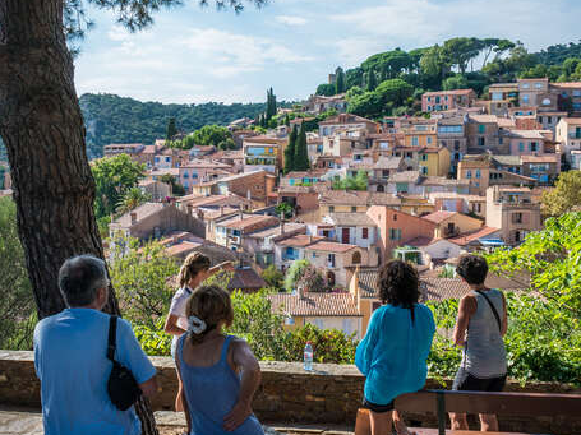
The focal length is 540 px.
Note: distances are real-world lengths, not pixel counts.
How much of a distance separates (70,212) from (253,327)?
5882 millimetres

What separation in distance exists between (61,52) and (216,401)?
2.22 m

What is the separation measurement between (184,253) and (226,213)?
1449 centimetres

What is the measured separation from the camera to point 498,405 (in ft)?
9.30

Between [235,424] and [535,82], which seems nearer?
[235,424]

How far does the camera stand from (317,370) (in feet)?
14.4

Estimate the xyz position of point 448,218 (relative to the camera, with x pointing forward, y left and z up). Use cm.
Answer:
(3960, -1168, -8)

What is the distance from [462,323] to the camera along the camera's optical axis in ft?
10.7

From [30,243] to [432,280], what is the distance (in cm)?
2390

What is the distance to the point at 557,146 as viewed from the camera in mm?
56462

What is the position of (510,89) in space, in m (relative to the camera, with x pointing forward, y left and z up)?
(75.57, -31.09, 18.08)

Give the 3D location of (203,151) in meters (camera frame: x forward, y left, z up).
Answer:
(77.87, 12.55, 9.63)

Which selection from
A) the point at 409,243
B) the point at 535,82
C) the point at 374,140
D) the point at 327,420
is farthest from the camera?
the point at 535,82

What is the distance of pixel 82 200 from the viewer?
10.4 ft

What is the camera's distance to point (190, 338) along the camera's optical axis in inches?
89.5

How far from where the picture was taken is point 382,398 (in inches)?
116

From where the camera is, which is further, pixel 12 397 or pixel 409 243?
pixel 409 243

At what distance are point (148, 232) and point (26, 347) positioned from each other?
2662 cm

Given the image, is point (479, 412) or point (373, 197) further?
point (373, 197)

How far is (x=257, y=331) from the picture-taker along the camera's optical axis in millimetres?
8323

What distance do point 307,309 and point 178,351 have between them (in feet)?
69.0

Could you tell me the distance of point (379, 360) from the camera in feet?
9.64

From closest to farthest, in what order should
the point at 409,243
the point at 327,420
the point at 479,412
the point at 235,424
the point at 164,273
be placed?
the point at 235,424
the point at 479,412
the point at 327,420
the point at 164,273
the point at 409,243
